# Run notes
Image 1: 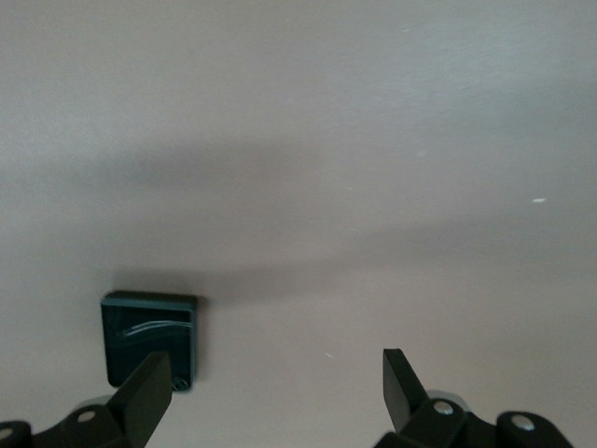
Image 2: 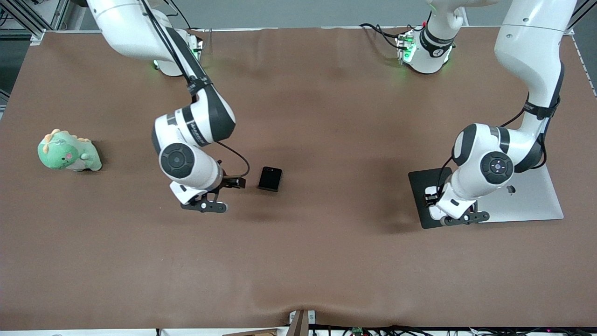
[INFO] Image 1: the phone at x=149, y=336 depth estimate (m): 0.286
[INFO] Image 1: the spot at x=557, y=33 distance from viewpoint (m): 0.242
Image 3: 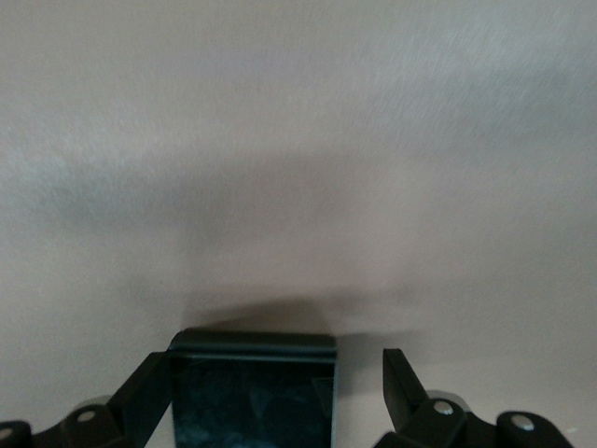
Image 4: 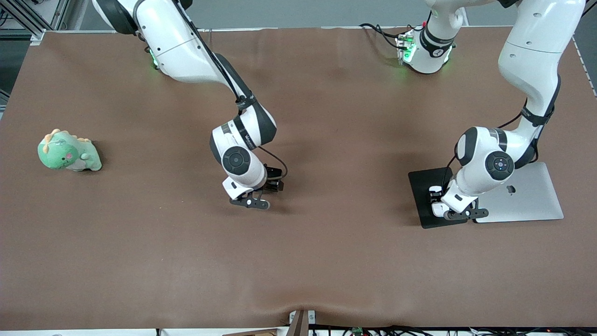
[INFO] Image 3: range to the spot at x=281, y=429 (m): 0.151
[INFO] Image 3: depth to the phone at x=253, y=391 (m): 0.149
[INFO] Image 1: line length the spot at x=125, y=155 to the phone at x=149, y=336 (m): 0.142
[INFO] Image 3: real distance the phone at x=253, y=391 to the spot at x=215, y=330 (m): 0.031
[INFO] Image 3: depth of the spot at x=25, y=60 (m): 0.138
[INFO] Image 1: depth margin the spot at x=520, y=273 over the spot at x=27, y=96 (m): 0.040
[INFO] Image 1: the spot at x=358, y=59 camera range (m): 0.245
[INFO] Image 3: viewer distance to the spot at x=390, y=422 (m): 0.169
